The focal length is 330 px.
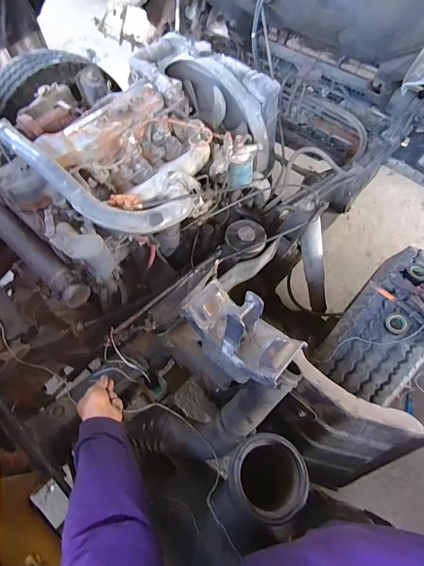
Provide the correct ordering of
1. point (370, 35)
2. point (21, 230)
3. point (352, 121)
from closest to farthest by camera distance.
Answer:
point (21, 230)
point (370, 35)
point (352, 121)

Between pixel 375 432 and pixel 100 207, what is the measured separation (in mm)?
718

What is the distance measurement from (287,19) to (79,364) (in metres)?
1.363

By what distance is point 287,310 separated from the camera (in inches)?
50.28

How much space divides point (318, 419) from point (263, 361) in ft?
0.714

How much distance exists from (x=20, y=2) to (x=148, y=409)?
1.644m

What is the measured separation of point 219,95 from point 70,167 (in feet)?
1.684

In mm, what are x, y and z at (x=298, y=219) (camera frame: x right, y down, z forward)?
(235, -173, 897)

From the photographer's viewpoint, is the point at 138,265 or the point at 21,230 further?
the point at 138,265

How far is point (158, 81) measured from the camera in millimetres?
935

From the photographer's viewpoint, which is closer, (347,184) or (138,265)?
(138,265)

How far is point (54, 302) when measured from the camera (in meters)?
0.904

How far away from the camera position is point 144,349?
84.9 cm

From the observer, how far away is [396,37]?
88.8cm

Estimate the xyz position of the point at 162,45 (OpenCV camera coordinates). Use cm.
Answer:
(-15.4, -73.4, 102.3)

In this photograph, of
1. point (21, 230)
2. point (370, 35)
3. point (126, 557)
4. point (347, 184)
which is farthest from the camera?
point (347, 184)

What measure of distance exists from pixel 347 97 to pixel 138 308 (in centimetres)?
119.9

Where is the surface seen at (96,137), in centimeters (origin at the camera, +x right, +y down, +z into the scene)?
(-29.4, -37.0, 84.1)

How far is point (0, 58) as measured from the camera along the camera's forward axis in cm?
141.2

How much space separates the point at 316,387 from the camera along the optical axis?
0.657 metres

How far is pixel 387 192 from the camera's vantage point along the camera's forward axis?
1816mm

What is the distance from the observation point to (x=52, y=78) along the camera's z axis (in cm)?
128.9

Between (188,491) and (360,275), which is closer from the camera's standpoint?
(188,491)
